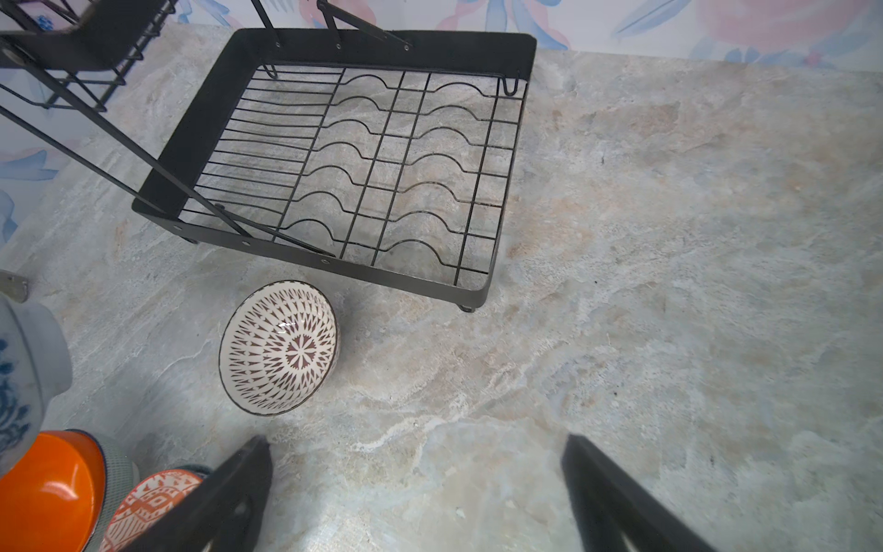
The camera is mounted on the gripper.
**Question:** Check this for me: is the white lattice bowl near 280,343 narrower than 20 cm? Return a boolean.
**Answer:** true

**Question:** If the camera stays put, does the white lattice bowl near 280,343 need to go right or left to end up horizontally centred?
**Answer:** right

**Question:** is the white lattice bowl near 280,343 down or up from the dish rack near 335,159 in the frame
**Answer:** down

